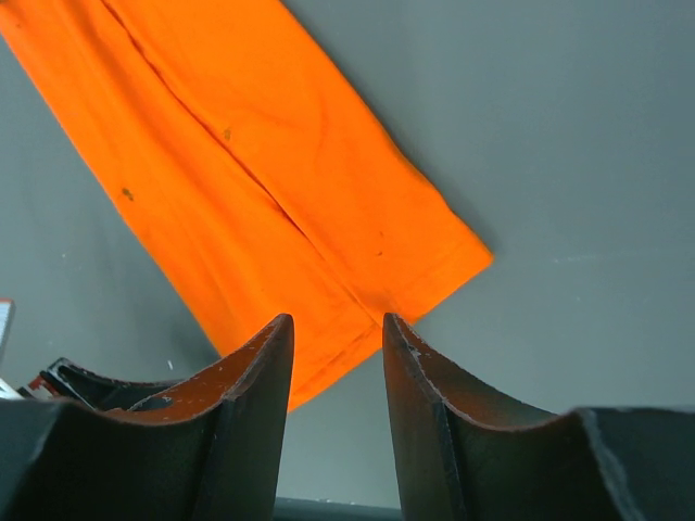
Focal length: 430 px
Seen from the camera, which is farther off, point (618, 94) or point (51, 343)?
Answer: point (51, 343)
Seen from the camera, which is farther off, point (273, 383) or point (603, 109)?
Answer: point (603, 109)
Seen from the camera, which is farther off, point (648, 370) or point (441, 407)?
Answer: point (648, 370)
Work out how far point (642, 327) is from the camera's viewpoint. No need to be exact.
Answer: 0.25 meters
